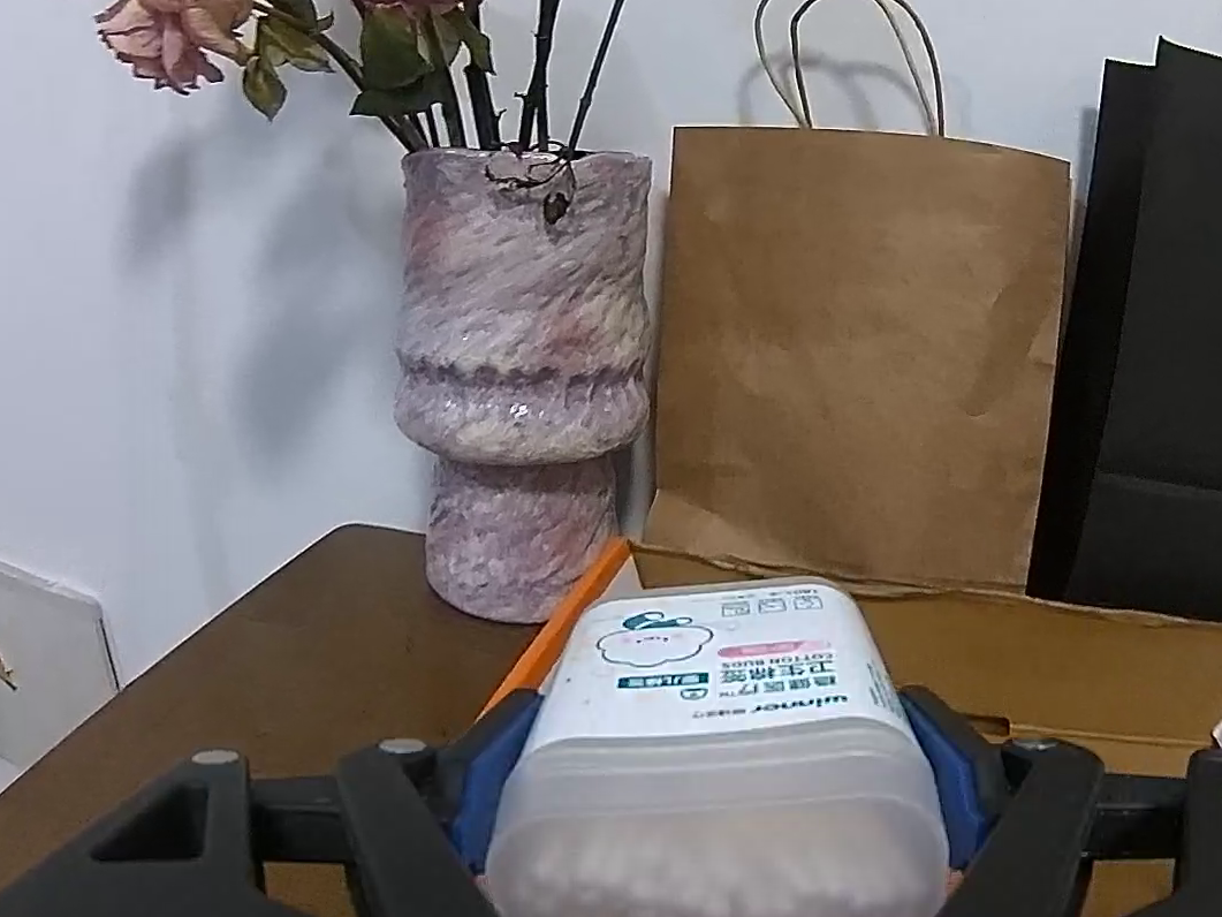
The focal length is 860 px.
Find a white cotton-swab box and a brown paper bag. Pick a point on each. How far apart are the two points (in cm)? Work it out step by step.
White cotton-swab box: pixel (723, 771), depth: about 9.9 cm
Brown paper bag: pixel (857, 293), depth: about 40.6 cm
Offset across the image: about 14.5 cm
Depth offset = 40.6 - 9.9 = 30.7 cm
Distance = sqrt(offset across the image^2 + depth offset^2) = sqrt(14.5^2 + 30.7^2) = 34.0 cm
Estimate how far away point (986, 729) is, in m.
0.382
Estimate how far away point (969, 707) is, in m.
0.386
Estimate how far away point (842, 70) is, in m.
0.425
